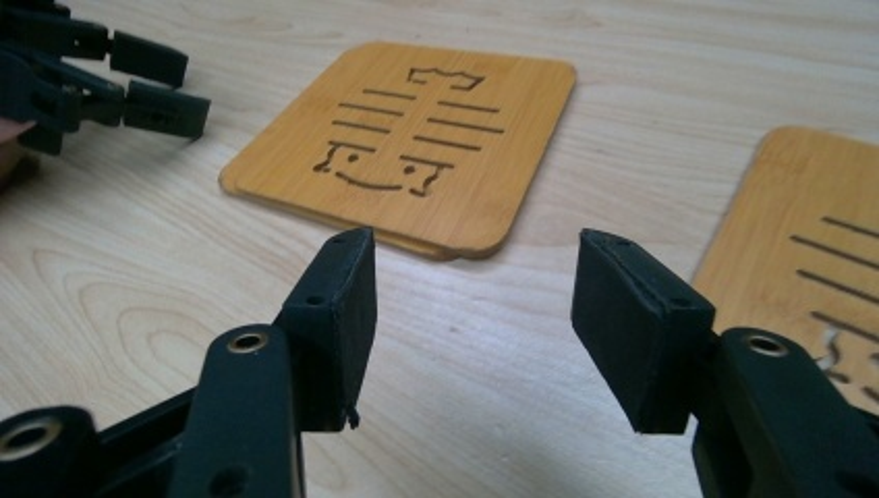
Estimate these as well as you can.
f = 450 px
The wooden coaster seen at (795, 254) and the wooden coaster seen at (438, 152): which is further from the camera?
wooden coaster seen at (438, 152)
